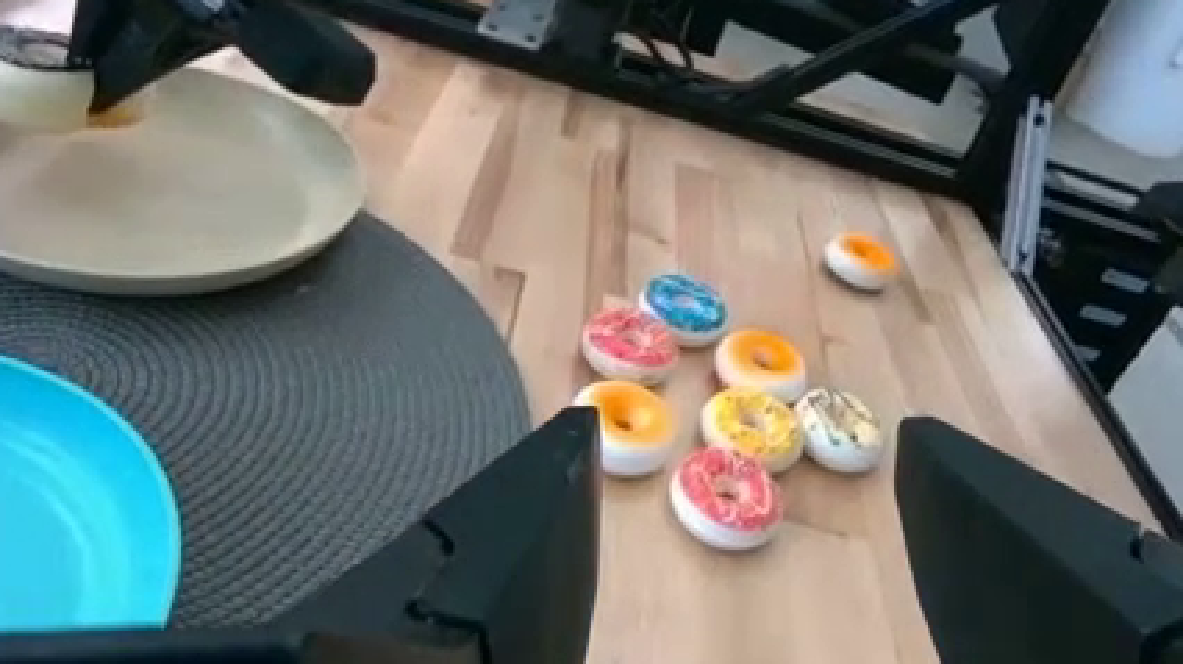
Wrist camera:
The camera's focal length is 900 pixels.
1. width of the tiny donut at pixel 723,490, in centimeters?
Roughly 4.6 centimeters
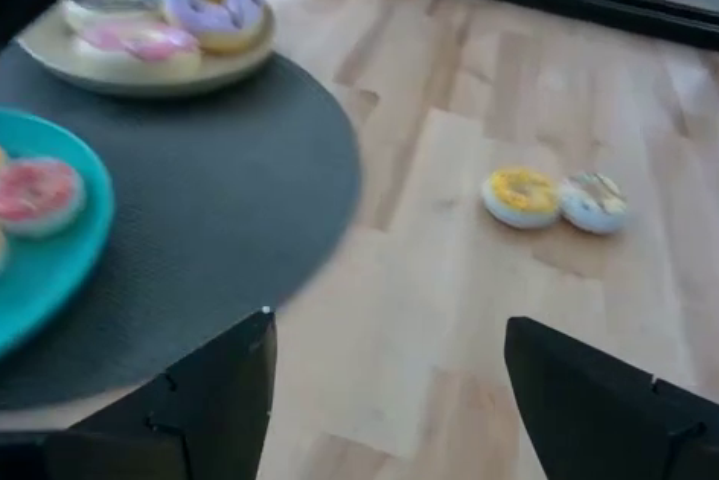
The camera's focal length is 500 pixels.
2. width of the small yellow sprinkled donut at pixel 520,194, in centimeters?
Roughly 4.6 centimeters
